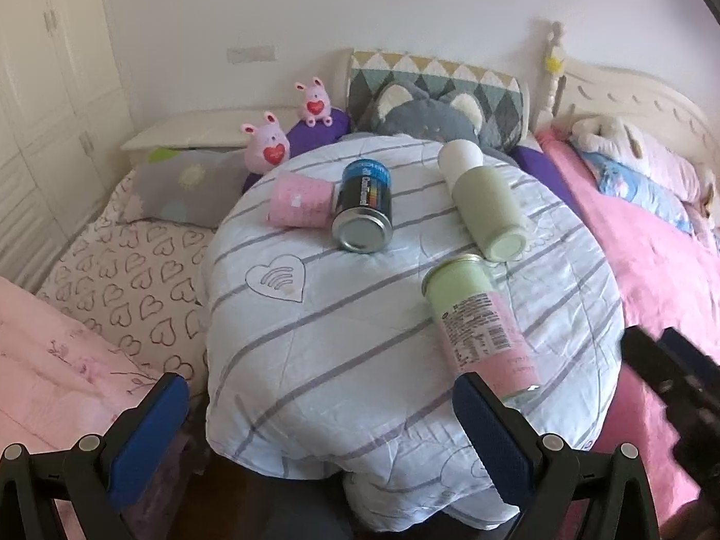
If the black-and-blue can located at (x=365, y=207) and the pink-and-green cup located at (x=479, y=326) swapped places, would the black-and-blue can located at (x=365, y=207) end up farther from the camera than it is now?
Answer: no
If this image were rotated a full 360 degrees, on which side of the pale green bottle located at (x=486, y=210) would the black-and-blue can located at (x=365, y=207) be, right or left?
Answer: left
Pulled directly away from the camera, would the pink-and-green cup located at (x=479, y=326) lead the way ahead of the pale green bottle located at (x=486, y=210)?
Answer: no
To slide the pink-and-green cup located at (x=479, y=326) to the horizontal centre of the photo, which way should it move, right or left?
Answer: left
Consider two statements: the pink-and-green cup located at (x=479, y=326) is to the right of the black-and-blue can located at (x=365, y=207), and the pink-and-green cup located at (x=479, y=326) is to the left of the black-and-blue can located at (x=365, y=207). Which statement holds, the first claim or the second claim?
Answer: the first claim
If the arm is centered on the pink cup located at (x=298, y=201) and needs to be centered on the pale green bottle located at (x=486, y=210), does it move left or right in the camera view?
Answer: right
